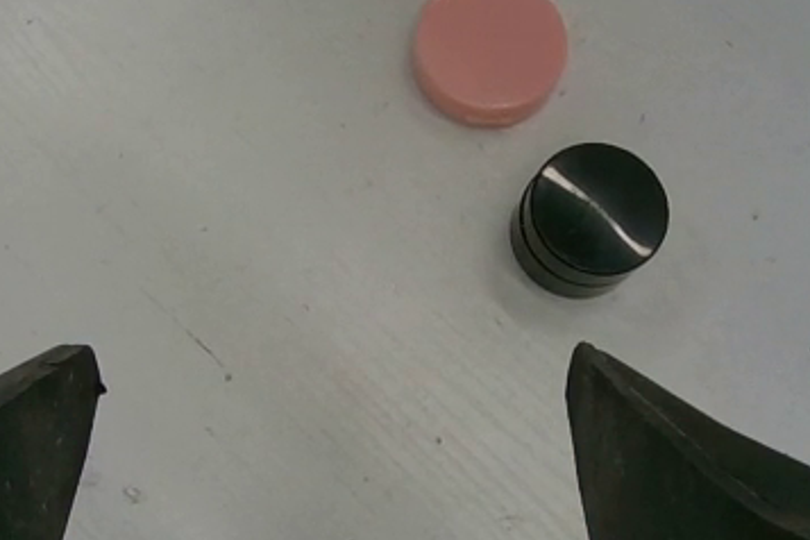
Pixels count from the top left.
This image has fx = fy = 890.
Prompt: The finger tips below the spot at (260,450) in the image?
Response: no

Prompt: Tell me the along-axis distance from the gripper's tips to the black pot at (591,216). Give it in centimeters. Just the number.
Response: 11.1

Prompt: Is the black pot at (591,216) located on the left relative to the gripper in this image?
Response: no

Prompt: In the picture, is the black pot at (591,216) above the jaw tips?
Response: yes

